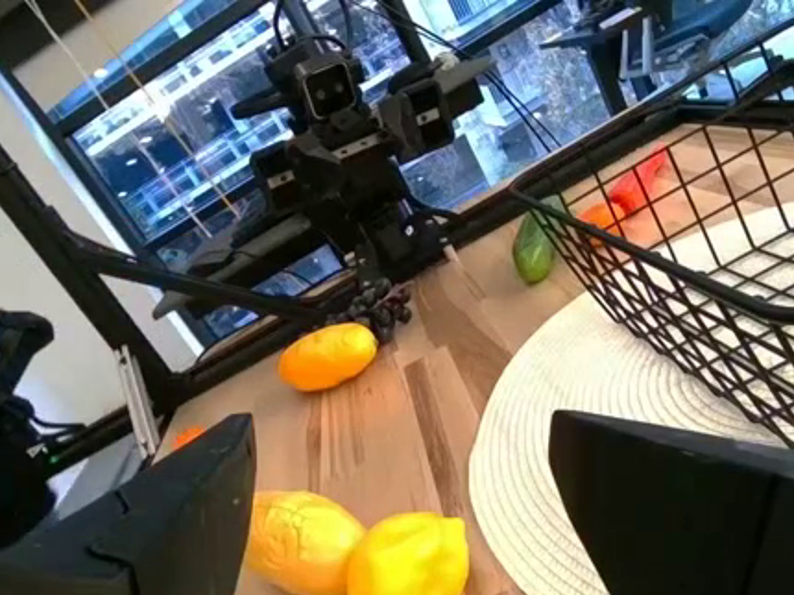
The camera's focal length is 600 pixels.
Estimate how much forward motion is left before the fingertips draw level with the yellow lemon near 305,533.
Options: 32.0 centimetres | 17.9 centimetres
17.9 centimetres
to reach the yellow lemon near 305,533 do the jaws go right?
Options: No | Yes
No
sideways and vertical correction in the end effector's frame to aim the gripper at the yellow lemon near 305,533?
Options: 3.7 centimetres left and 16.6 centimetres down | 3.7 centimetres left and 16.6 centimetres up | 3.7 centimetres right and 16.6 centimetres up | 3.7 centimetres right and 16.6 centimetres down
3.7 centimetres left and 16.6 centimetres down
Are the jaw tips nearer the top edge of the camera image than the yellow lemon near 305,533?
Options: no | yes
yes
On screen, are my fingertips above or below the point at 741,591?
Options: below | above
above
